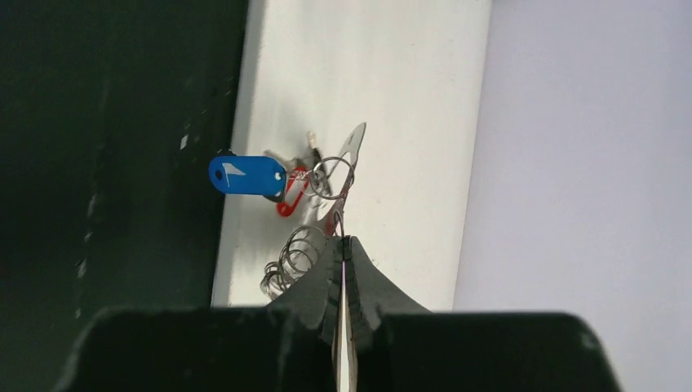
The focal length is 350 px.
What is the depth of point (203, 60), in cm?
23.1
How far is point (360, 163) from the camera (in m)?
0.409
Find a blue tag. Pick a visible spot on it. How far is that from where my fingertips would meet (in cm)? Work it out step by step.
Where the fingertips would meet: at (343, 241), depth ≈ 14.9 cm
Blue tag: at (241, 175), depth ≈ 18.9 cm
Forward = object depth - fingertip depth = 18.9 - 14.9 = 4.0 cm
Right of the fingertips ≈ -5.5 cm
Down from the fingertips ≈ -3.1 cm
Total distance = √(forward² + right² + down²) = √(4.0² + (-5.5)² + (-3.1)²) = 7.5 cm
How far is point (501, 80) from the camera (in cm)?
83.1
